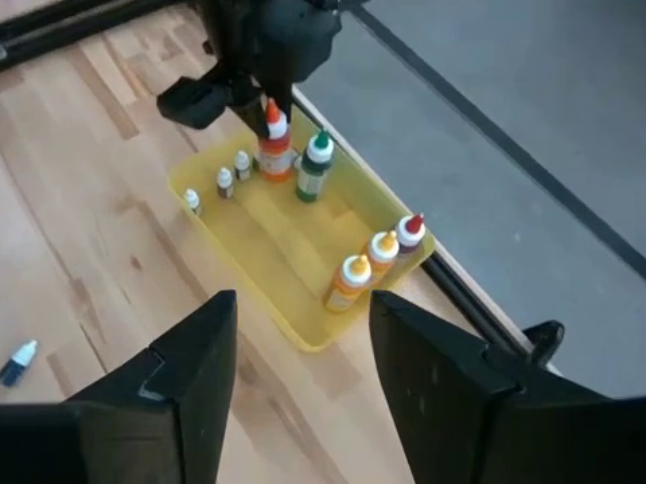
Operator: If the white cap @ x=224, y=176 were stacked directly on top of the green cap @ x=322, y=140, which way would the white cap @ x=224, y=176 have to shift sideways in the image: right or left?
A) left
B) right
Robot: B)
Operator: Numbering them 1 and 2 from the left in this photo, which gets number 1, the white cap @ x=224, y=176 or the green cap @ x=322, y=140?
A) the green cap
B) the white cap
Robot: B)
